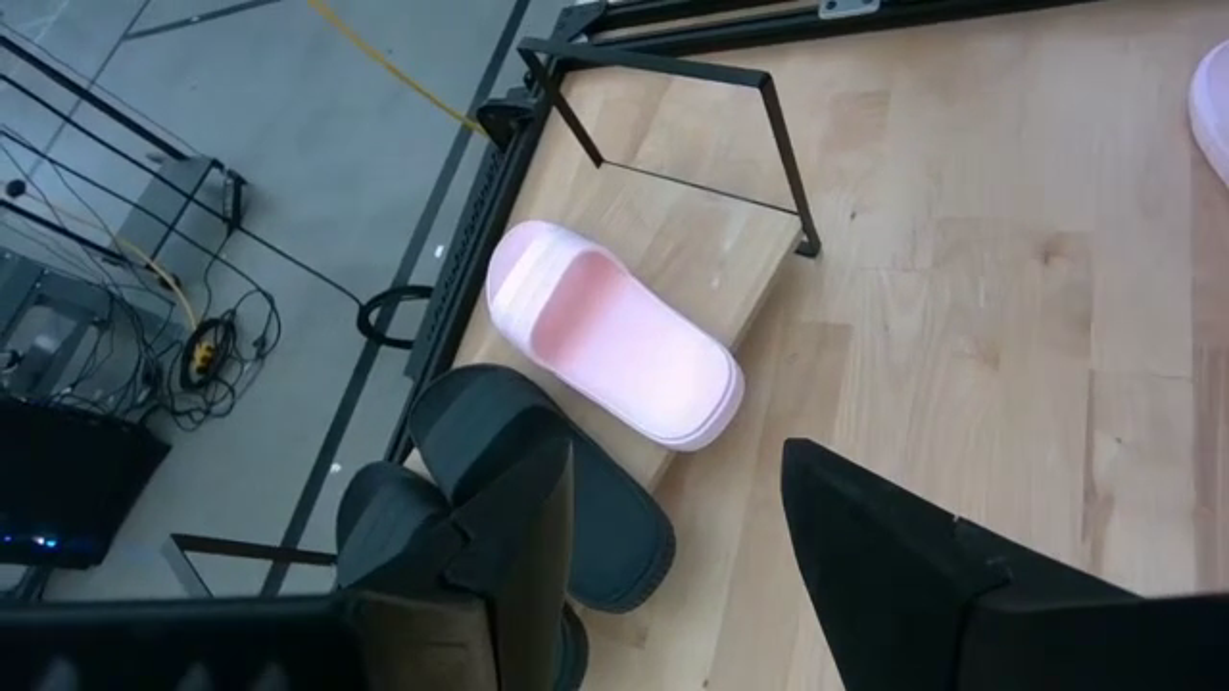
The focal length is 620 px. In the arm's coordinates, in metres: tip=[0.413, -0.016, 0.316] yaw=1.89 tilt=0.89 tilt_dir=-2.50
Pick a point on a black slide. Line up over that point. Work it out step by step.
Black slide: pixel (481, 411)
Spot straight below the gripper: (827, 612)
Gap right in the picture ≈ -0.194 m
Gap up in the picture ≈ 0.120 m
Picture right, in the arm's axes = (cos(yaw), sin(yaw)) = (cos(1.89), sin(1.89)) = (-0.314, 0.949)
Picture up, in the arm's axes = (-sin(yaw), cos(yaw)) = (-0.949, -0.314)
Move = gap right × picture right + gap up × picture up = -0.194 × (-0.314, 0.949) + 0.120 × (-0.949, -0.314) = (-0.053, -0.222) m
Goal = tip + move = (0.413, -0.016) + (-0.053, -0.222) = (0.360, -0.238) m
Length of the move = √((-0.053)² + (-0.222)²) = 0.228 m
Lined up before moving (within 0.02 m)? 0.228 ≥ 0.02, so no
